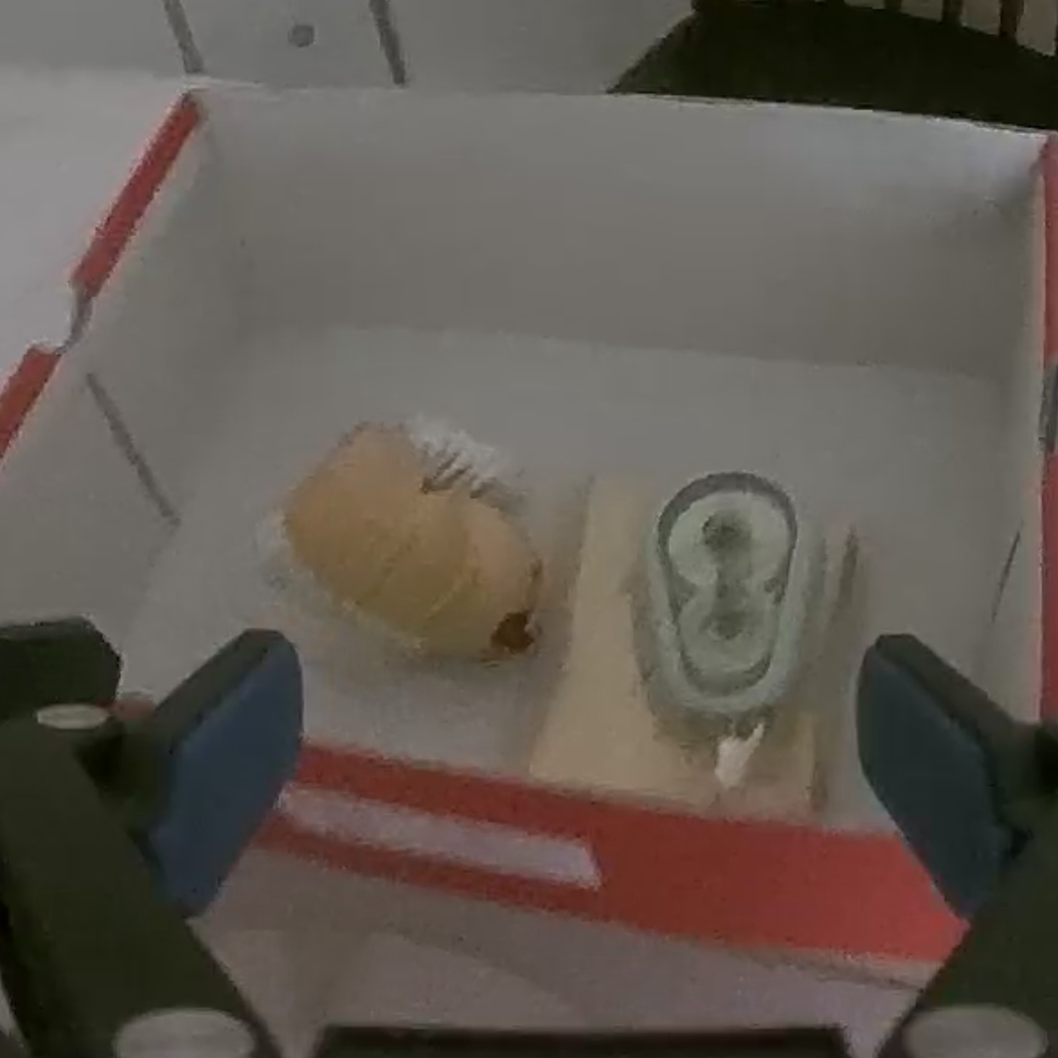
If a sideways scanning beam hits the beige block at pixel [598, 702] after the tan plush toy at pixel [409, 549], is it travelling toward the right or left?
Right
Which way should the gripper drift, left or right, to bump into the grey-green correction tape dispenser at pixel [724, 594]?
Right
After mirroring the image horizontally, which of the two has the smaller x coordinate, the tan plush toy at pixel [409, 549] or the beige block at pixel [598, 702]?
The beige block
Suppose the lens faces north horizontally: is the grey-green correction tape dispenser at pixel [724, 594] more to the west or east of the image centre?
East
